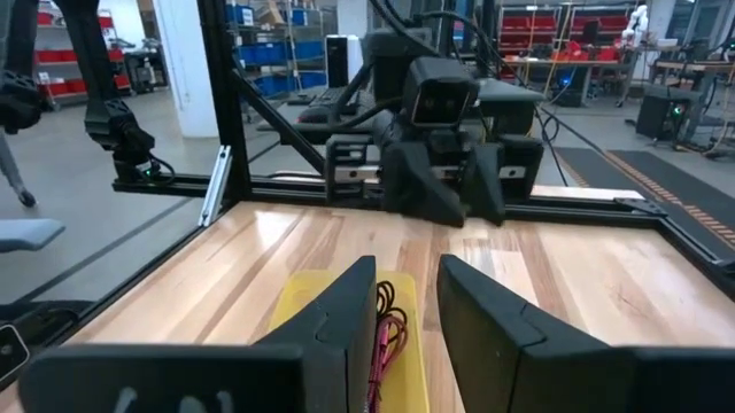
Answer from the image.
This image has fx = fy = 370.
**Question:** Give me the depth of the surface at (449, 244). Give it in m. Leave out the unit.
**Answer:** 0.562

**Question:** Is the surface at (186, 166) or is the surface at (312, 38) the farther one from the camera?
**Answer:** surface at (312, 38)

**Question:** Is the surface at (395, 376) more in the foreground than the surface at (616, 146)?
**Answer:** yes

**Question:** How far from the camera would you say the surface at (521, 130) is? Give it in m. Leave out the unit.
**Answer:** 1.046

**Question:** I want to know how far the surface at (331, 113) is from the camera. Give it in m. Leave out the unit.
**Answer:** 1.011

